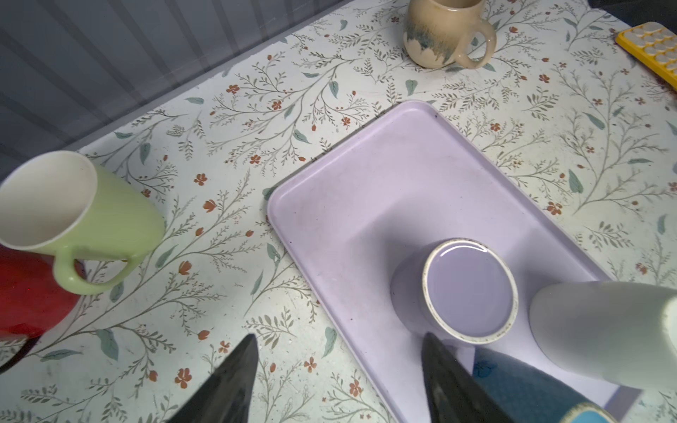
- If this photo were turned upside down, would the green mug at pixel [69, 200] show up to the right or left of the beige mug at pixel [443, 25]?
- Right
- Which side of centre, left or right, is the only one the beige mug at pixel [443, 25] is present in?
- Right
- If air were blown at the green mug at pixel [69, 200] from the photo's middle outward, which way would the green mug at pixel [69, 200] be pushed, right or left?
- Left
